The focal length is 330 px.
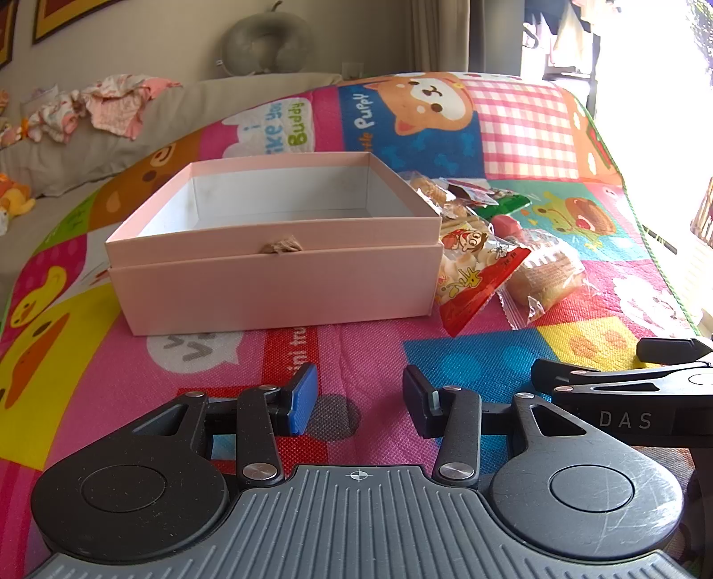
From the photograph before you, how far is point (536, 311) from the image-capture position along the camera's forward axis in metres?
0.20

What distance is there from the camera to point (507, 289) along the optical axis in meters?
0.21

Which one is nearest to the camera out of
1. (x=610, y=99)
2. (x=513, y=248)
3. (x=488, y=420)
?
(x=488, y=420)

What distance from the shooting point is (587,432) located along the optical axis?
0.06 metres

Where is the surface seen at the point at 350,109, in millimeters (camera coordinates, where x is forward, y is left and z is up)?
(407, 11, 252)

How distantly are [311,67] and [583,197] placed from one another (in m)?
1.03

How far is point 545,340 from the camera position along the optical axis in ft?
0.66

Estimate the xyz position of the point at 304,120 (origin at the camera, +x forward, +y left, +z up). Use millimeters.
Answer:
(404, 73, 234)

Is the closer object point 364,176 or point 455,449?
point 455,449

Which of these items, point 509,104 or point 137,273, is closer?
point 137,273

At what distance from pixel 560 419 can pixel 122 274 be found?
213 mm

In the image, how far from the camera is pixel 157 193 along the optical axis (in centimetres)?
22.1

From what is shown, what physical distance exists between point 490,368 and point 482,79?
0.50 meters

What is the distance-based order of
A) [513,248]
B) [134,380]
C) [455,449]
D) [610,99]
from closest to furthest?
[455,449] → [134,380] → [513,248] → [610,99]

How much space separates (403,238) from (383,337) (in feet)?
0.20

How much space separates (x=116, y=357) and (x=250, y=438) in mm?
156

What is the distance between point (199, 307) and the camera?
0.18m

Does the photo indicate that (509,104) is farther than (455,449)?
Yes

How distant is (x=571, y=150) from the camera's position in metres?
0.45

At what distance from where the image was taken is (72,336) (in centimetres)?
17.7

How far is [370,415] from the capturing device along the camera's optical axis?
152 mm

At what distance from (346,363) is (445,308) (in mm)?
73

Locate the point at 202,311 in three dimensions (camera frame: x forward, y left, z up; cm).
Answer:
(18.0, 9.1, -1.0)
